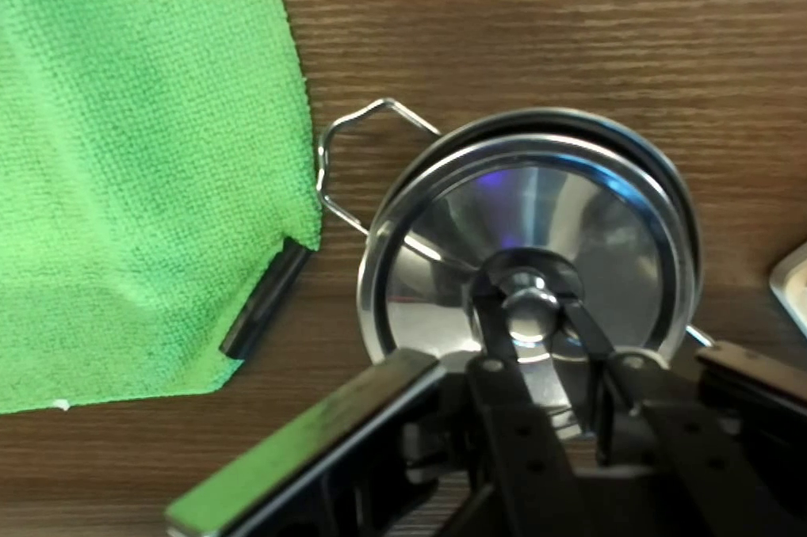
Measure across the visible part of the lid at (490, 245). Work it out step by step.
Actual size ≈ 9.7 cm
Opposite edges: (367, 247), (691, 244)
Size in the image = sqrt((691 - 367)^2 + (247 - 244)^2) = 324 px
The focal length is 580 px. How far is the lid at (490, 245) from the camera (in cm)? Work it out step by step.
Depth = focal length * actual size / size in the image = 580 * 9.7 / 324 = 17.4 cm
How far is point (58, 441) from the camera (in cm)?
23.5
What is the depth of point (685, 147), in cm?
19.0
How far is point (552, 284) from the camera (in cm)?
17.1
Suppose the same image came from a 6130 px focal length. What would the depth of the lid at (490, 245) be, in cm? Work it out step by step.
Depth = focal length * actual size / size in the image = 6130 * 9.7 / 324 = 183.5 cm
